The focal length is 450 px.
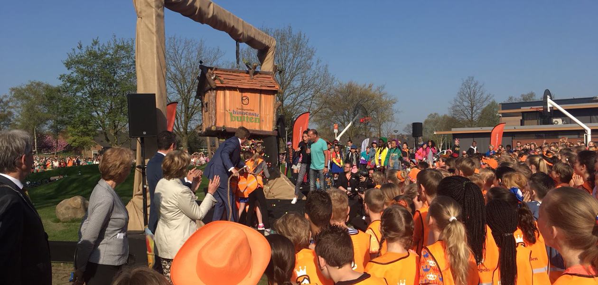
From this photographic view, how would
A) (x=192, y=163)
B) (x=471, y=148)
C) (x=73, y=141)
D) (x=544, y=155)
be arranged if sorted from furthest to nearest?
(x=73, y=141) → (x=192, y=163) → (x=471, y=148) → (x=544, y=155)

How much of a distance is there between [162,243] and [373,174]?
142 inches

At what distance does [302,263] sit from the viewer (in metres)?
3.07

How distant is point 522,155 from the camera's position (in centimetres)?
1174

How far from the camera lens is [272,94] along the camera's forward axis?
32.7 ft

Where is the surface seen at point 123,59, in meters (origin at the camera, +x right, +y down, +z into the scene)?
(-15.75, -7.44, 40.25)

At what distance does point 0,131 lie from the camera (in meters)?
2.62

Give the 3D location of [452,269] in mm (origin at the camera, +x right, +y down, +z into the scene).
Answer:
(1020, 846, 2986)

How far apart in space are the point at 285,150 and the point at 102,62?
2638 cm

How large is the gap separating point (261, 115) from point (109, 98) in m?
33.2

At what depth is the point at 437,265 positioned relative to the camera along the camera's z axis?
115 inches

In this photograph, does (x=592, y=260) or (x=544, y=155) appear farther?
(x=544, y=155)

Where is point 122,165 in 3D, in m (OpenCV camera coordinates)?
(-1.37, 0.18, 3.48)

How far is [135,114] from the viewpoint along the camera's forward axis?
23.2ft

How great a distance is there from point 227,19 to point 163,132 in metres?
4.94

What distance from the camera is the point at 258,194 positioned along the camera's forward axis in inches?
316

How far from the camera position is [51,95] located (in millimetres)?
39344

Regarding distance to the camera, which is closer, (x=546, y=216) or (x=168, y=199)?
(x=546, y=216)

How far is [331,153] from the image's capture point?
1488 cm

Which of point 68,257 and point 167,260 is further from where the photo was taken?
point 68,257

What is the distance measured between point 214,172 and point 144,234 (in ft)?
5.20

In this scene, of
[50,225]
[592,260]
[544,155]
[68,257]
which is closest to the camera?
[592,260]

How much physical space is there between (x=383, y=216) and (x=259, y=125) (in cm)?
684
